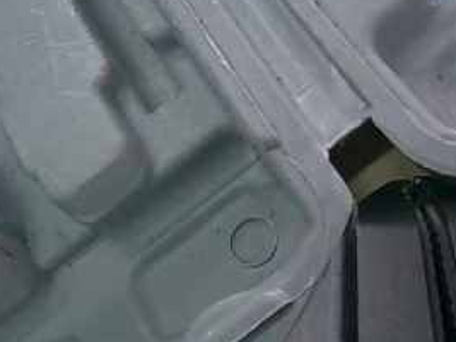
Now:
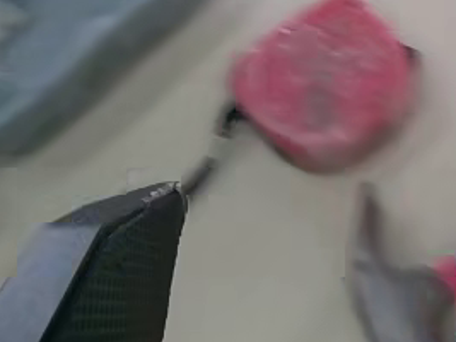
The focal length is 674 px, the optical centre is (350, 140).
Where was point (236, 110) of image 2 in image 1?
out of view
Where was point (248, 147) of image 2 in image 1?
out of view
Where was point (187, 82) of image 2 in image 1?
out of view
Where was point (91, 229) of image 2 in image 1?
on the gripper
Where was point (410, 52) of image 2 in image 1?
out of view
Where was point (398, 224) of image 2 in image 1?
out of view
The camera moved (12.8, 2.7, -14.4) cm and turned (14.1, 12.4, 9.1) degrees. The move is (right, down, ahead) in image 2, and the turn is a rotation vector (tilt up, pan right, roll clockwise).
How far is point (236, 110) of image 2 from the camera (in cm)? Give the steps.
In image 1: out of view, so can't triangulate
Depth by eye ~ 23.4 cm
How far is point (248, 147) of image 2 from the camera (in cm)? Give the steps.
In image 1: out of view, so can't triangulate
Depth by eye ~ 22.9 cm
